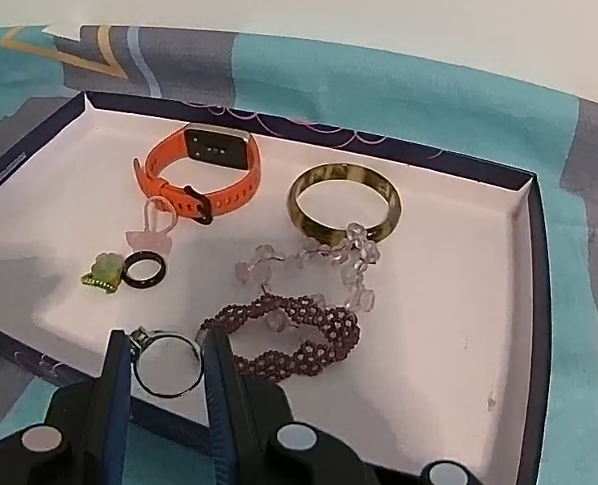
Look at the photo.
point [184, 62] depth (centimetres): 36
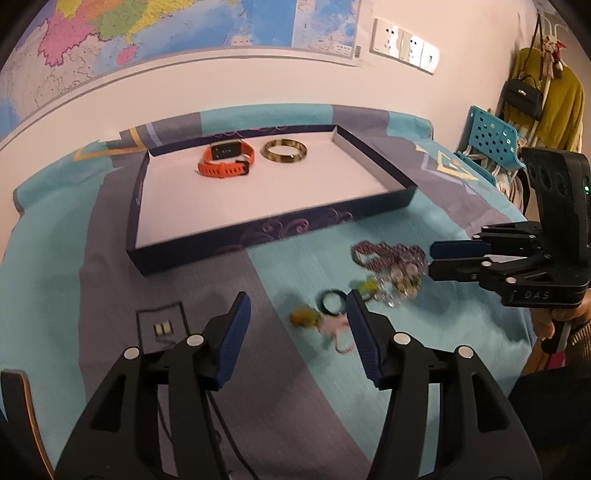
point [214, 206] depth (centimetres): 22
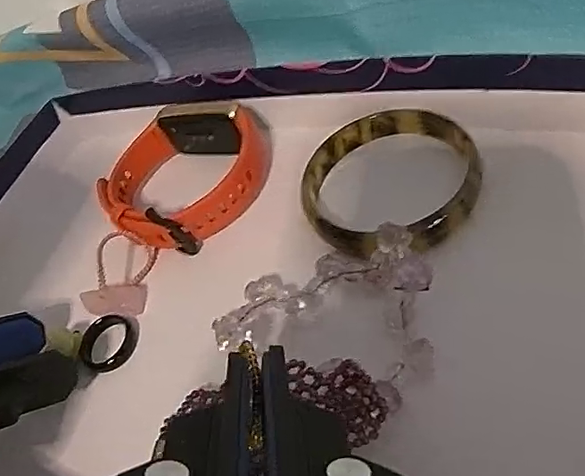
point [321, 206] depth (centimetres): 19
